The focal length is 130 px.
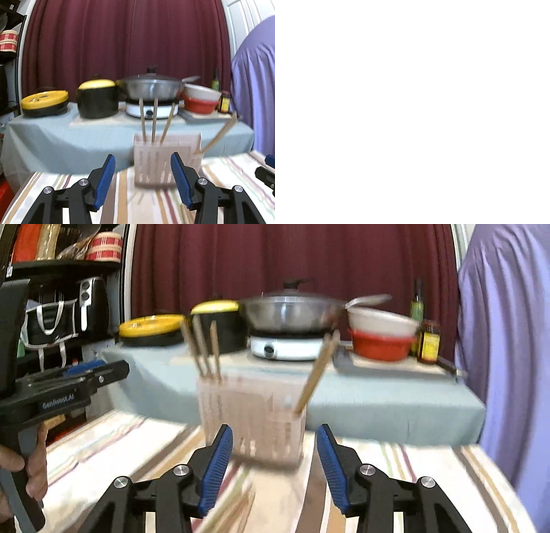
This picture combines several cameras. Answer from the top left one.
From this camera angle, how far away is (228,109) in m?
0.60

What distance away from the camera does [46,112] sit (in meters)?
0.50

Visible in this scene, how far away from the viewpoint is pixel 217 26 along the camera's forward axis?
68.6 centimetres

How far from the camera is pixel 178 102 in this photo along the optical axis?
0.57m

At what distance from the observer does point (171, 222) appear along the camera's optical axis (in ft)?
0.64

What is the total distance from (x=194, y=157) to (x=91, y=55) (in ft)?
3.05

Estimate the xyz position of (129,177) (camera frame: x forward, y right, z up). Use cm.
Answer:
(36.1, -2.5, -20.0)

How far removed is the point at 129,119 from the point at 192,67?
2.353ft

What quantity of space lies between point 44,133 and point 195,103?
700 mm

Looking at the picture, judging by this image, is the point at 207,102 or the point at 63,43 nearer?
the point at 207,102

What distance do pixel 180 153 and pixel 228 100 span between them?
54.3cm

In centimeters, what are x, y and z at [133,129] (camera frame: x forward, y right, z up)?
(50.5, -1.5, -7.0)

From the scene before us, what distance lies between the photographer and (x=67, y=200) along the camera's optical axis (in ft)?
0.19

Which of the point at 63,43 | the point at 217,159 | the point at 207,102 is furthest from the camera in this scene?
the point at 63,43

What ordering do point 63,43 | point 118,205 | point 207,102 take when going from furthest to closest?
1. point 63,43
2. point 207,102
3. point 118,205

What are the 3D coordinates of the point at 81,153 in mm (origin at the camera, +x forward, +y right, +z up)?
(433, -213, -150)

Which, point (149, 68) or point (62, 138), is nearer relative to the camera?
point (62, 138)

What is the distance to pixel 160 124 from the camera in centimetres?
52.2

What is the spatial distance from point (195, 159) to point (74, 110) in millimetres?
684

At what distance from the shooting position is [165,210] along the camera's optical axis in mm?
235

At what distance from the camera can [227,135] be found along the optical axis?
0.47 meters

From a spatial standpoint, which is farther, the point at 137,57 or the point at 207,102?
the point at 137,57

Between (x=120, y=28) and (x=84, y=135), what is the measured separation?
829 mm
